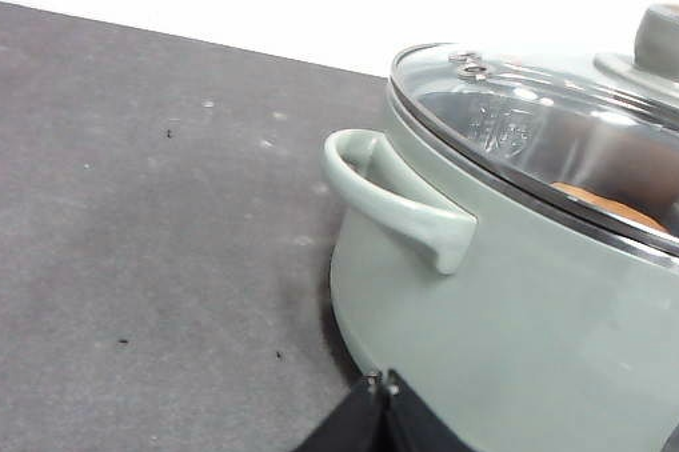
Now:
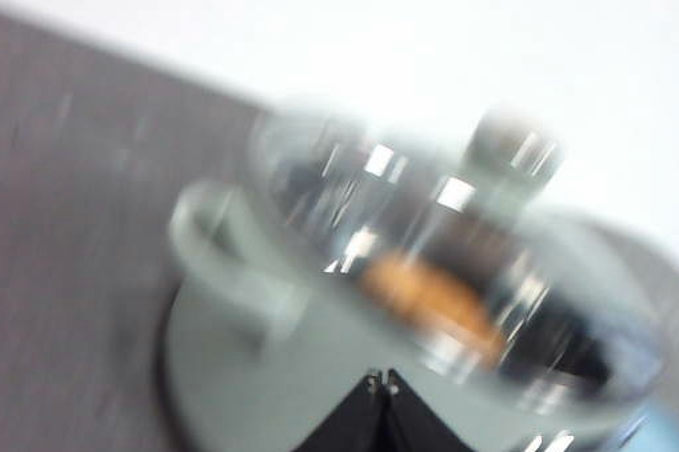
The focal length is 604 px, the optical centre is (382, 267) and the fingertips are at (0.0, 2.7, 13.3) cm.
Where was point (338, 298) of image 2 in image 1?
[514, 214]
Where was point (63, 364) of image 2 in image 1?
[237, 324]
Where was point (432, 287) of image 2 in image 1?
[611, 204]
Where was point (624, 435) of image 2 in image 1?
out of view
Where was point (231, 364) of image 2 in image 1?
[404, 293]
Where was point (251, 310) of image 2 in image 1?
[418, 235]
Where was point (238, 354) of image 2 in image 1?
[411, 280]
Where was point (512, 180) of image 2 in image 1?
out of view
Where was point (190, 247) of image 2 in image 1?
[342, 179]
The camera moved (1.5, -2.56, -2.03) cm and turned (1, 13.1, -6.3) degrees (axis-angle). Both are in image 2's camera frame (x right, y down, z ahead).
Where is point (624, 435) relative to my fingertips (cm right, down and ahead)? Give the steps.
In image 1: out of view, so can't triangulate
Depth by eye ~ 30.0 cm
Right of the camera = (x - centre x) * depth / focal length = (624 - 382) * 30.0 / 604 = 12.0 cm
Down from the camera = (y - centre y) * depth / focal length = (435 - 267) * 30.0 / 604 = 8.3 cm
From the fingertips = (right, down, depth) - fingertips = (12.0, 8.3, 30.0) - (0.0, 2.7, 13.3) = (12.0, 5.6, 16.7) cm
Would closing now pinch that exact spot? no
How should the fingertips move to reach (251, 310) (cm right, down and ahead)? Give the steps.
In image 1: (418, 235)
Lens distortion: small
Corrected for the turn = (418, 235) rotated by (-1, -13.1, 6.3) degrees = (282, 242)
Shift in y = 242 - 310 = -68 px
Pixels from centre = 242 - 267 = -25 px
Depth = (focal length * move down - pixels from centre * move ahead) / shift = (604 * (-2.56) - (-25) * (-2.03)) / (-68) = (-1546.24 - 50.75) / (-68) = -1596.99 / (-68) = 23.5 cm
Right of the camera = (x - centre x) * depth / focal length = (251 - 382) * 23.5 / 604 = -5.1 cm
Down from the camera = (y - centre y) * depth / focal length = (310 - 267) * 23.5 / 604 = 1.7 cm
From the fingertips = (right, down, depth) - fingertips = (-5.1, 1.7, 23.5) - (0.0, 2.7, 13.3) = (-5.1, -1.0, 10.2) cm
Would closing now pinch that exact spot? no
